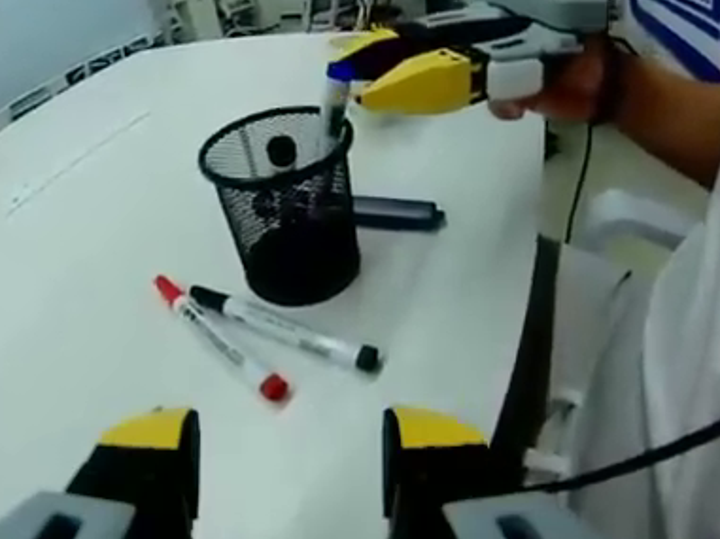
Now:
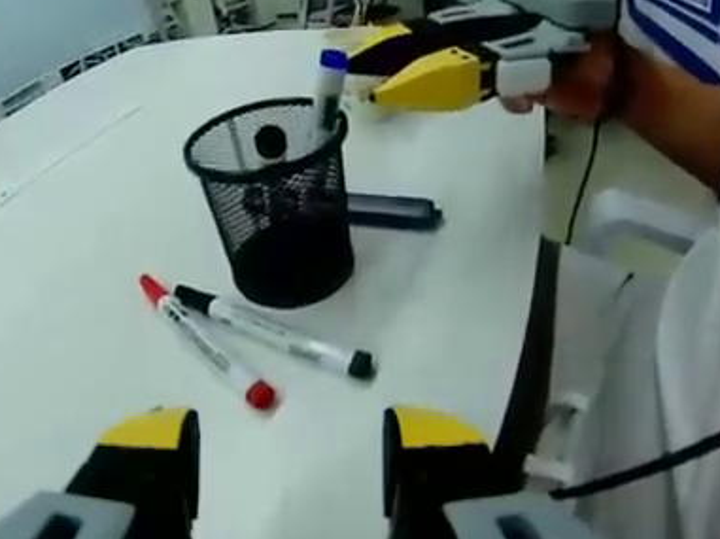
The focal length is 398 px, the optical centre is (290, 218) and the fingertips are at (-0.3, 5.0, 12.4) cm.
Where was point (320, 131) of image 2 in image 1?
[327, 139]
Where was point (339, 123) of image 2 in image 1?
[344, 131]
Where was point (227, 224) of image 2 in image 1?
[240, 227]
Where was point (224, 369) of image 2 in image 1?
[238, 364]
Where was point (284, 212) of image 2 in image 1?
[293, 216]
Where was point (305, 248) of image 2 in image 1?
[313, 249]
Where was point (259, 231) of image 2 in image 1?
[270, 233]
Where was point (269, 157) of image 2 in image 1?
[280, 166]
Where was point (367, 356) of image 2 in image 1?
[374, 350]
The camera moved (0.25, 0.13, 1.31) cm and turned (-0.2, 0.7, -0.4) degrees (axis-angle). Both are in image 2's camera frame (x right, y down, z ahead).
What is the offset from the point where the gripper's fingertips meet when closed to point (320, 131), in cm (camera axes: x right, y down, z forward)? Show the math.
Same point in image 1: (327, 139)
Lens distortion: small
With the camera's turn undone = (327, 139) rotated by (0.2, -0.7, 0.4) degrees = (323, 138)
Disparity in y = 138 - 131 = 7 px, too small to triangulate
Depth ≈ 20.6 cm
Right of the camera = (x - centre x) * depth / focal length = (320 - 290) * 20.6 / 398 = 1.6 cm
Down from the camera = (y - centre y) * depth / focal length = (131 - 218) * 20.6 / 398 = -4.5 cm
Offset = (right, down, depth) - fingertips = (1.6, -4.5, 20.6) - (-0.3, 5.0, 12.4) = (1.9, -9.5, 8.2) cm
Between the fingers? no
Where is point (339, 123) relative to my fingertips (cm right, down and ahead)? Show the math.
Same point in image 1: (344, 131)
Lens distortion: small
With the camera's turn undone = (344, 131) rotated by (0.2, -0.7, 0.4) degrees = (340, 130)
Disparity in y = 130 - 123 = 7 px, too small to triangulate
Depth ≈ 20.4 cm
Right of the camera = (x - centre x) * depth / focal length = (339 - 290) * 20.4 / 398 = 2.5 cm
Down from the camera = (y - centre y) * depth / focal length = (123 - 218) * 20.4 / 398 = -4.9 cm
Offset = (right, down, depth) - fingertips = (2.5, -4.9, 20.4) - (-0.3, 5.0, 12.4) = (2.8, -9.9, 8.0) cm
Between the fingers? no
